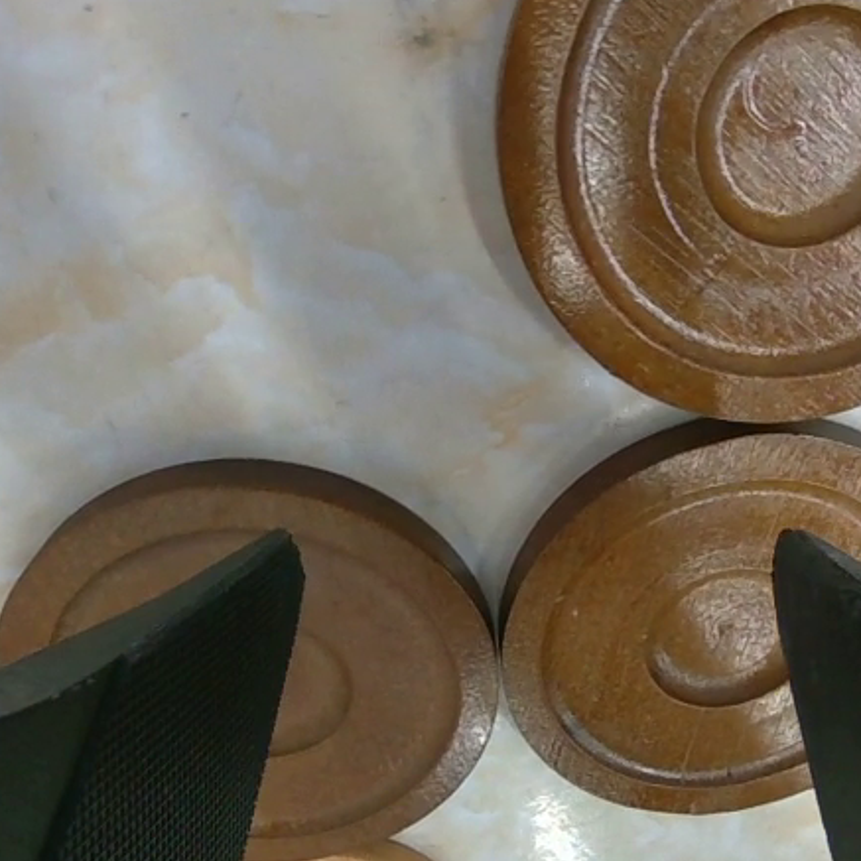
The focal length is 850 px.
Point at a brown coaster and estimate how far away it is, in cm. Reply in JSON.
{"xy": [647, 670], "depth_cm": 20.0}
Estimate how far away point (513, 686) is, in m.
0.20
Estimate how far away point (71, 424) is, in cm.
16.8
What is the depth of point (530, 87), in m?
0.14
